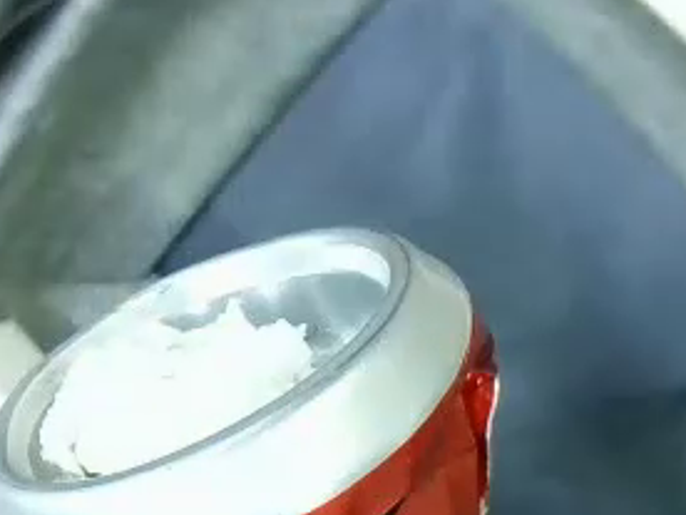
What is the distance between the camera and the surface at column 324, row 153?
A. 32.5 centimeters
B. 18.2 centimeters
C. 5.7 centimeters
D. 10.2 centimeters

A.

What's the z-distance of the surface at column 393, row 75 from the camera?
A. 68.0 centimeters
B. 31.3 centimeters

B.

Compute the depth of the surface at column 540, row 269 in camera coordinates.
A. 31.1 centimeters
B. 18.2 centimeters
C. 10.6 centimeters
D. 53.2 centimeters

A.

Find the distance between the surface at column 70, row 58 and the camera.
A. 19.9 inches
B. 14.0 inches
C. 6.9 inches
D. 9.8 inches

D.

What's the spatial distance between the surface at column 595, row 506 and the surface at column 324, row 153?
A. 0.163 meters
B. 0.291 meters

A.

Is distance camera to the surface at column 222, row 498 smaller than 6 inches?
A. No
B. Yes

B.

